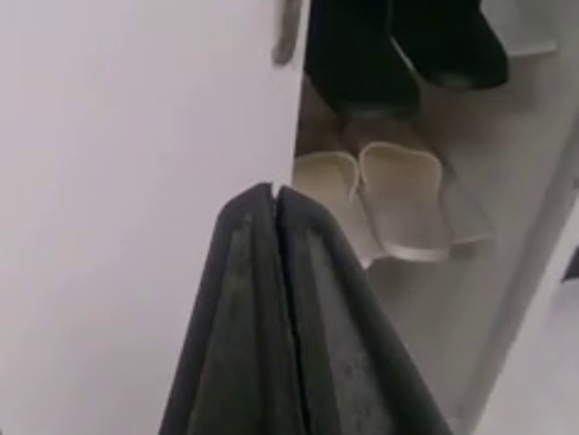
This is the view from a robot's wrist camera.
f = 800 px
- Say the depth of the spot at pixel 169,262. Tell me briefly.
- 26.4 in from the camera.
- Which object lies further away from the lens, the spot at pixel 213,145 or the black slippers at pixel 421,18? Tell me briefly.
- That would be the black slippers at pixel 421,18.
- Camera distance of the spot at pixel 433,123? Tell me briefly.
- Close to 37.0 in.
